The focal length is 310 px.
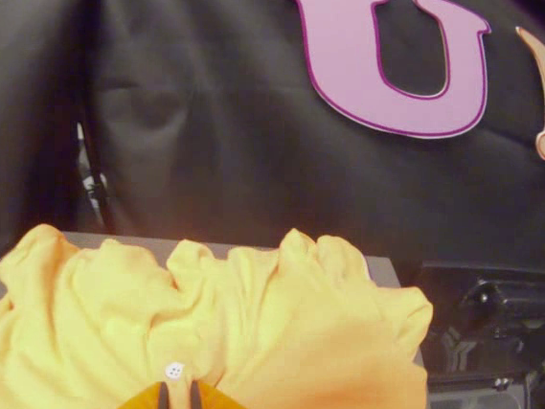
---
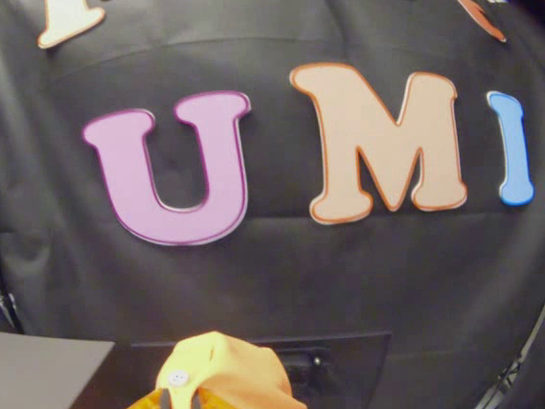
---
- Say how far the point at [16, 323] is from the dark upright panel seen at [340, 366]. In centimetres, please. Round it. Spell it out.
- Seventy-one centimetres
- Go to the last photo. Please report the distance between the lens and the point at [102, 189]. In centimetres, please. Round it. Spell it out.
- Fifty-four centimetres
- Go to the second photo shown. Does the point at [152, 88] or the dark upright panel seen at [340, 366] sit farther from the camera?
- The point at [152, 88]
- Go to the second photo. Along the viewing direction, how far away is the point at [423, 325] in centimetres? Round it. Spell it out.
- Sixty centimetres
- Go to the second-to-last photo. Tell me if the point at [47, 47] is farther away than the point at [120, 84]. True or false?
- False
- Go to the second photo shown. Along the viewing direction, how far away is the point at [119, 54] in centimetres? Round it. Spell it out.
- Forty-seven centimetres
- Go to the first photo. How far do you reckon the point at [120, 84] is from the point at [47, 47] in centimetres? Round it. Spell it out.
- Fourteen centimetres
